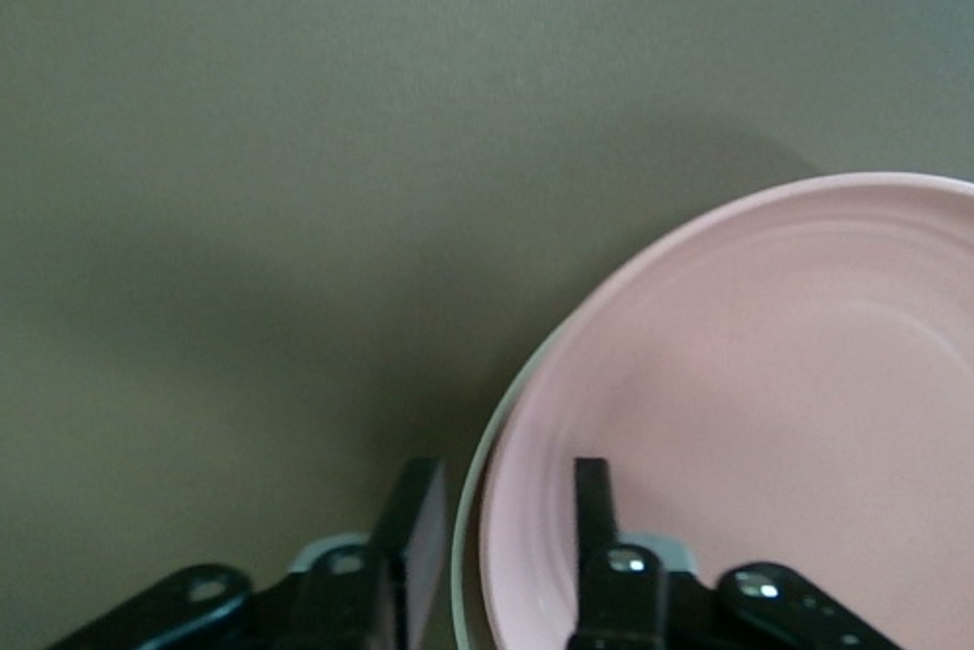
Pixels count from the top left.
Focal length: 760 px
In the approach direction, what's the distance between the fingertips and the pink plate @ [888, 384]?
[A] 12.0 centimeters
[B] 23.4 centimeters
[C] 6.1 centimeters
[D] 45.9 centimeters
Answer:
C
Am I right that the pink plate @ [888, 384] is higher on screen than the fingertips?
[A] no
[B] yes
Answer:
B
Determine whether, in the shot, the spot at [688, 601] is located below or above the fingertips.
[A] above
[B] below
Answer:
B
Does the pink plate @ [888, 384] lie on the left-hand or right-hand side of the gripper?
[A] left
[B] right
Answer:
B
